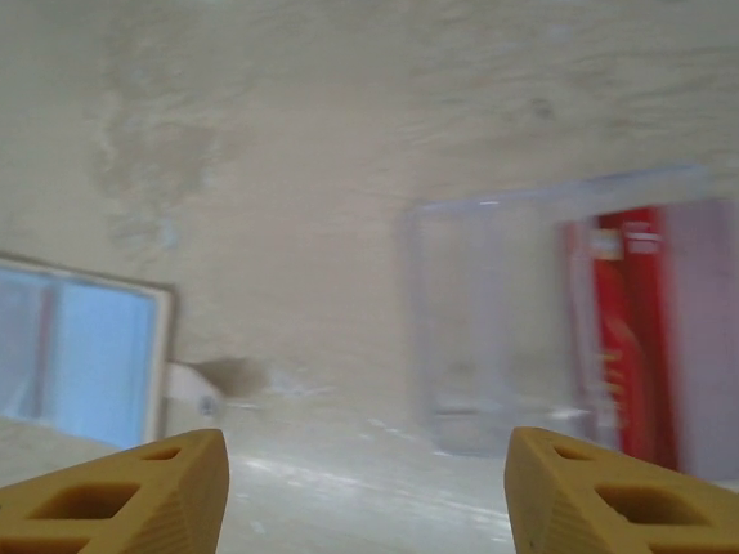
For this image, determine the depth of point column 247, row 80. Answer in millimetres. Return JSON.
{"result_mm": 278}

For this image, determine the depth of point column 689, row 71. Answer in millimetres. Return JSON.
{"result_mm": 217}

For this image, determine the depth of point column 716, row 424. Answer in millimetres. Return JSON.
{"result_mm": 151}

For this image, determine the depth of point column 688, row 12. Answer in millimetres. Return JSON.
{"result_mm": 216}

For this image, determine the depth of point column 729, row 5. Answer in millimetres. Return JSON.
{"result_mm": 212}

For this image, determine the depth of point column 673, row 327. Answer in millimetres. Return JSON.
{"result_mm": 151}

